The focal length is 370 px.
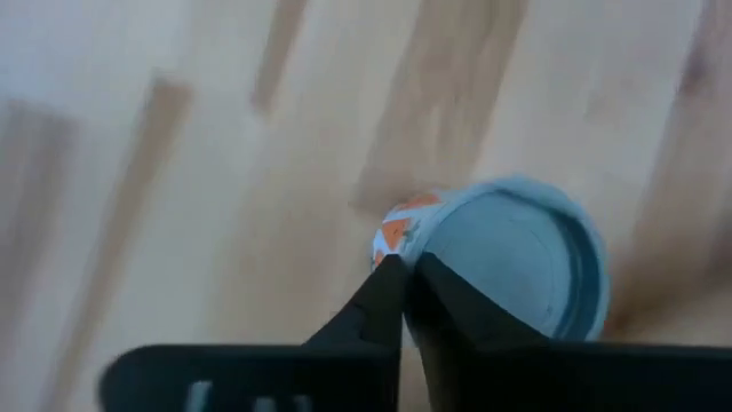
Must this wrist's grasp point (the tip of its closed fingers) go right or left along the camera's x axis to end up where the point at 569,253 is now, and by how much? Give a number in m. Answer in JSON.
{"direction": "right", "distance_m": 0.054}

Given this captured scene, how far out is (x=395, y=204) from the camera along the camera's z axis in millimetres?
155

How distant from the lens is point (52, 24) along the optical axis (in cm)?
13.4

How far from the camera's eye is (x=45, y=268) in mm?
134

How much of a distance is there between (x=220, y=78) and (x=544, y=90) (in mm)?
139

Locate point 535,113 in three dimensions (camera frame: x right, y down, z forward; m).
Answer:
(0.075, -0.042, 0.166)

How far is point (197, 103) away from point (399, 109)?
0.080 m

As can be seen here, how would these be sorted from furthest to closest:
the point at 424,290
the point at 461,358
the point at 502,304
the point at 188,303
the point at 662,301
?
the point at 662,301 > the point at 188,303 > the point at 502,304 > the point at 424,290 > the point at 461,358

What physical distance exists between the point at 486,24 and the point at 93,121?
6.43 inches

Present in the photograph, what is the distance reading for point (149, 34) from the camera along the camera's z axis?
13.9cm

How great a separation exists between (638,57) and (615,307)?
118 millimetres

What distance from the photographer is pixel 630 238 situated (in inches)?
6.80

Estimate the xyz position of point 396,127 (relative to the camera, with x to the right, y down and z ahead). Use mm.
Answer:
(11, -34, 156)

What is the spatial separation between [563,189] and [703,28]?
108mm

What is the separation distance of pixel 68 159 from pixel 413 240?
130 mm

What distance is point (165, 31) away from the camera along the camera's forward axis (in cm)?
14.0

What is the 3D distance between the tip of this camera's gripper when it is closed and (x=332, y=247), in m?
0.049

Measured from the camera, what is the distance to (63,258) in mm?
135

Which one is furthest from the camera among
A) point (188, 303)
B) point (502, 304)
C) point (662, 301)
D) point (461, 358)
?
point (662, 301)

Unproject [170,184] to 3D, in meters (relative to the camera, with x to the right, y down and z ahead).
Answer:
(-0.076, -0.009, 0.141)

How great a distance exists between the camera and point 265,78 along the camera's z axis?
14.6cm

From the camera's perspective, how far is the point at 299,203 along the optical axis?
14.9cm

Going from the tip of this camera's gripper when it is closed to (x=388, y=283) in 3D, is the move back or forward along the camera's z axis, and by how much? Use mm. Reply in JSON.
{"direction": "back", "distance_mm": 26}

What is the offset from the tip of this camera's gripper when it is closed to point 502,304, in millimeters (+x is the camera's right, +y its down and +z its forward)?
(32, 12, 7)

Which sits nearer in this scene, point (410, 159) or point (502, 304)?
point (502, 304)

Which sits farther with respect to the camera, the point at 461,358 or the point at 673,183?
the point at 673,183

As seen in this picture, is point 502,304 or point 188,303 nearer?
point 502,304
